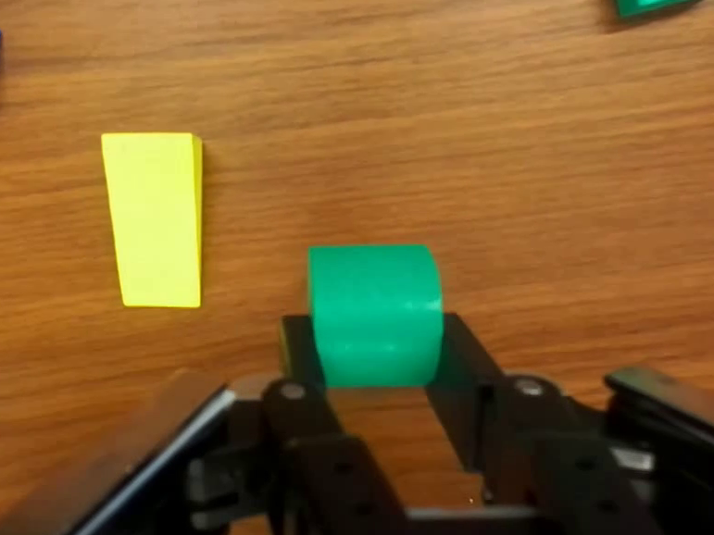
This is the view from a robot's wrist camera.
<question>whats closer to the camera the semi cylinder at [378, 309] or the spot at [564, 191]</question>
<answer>Should be the semi cylinder at [378, 309].</answer>
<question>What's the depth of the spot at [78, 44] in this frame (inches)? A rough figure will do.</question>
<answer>About 9 inches from the camera.</answer>
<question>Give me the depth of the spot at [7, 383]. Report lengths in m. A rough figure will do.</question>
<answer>0.25 meters from the camera.</answer>
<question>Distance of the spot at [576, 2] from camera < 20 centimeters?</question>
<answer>Nope</answer>
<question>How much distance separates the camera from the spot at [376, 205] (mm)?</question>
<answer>Approximately 254 millimeters.</answer>
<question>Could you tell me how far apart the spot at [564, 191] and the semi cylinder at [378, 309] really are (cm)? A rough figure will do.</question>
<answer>Approximately 12 centimeters.</answer>
